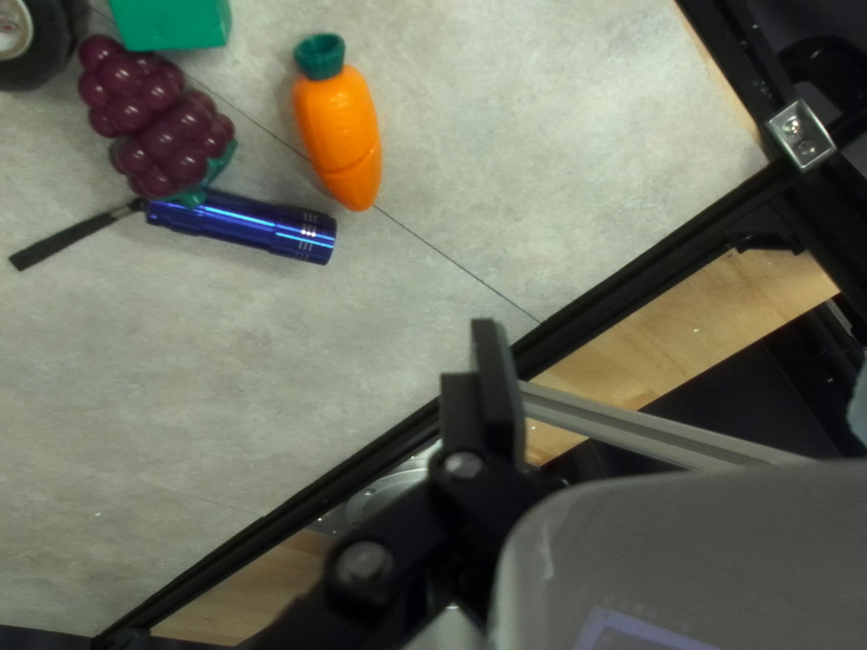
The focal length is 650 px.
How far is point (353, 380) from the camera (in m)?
0.44
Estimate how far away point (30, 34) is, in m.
0.23
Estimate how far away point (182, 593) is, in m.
0.61
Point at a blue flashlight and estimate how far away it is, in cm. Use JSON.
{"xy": [249, 226], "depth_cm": 31.2}
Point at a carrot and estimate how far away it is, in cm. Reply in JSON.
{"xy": [342, 130], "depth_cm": 27.1}
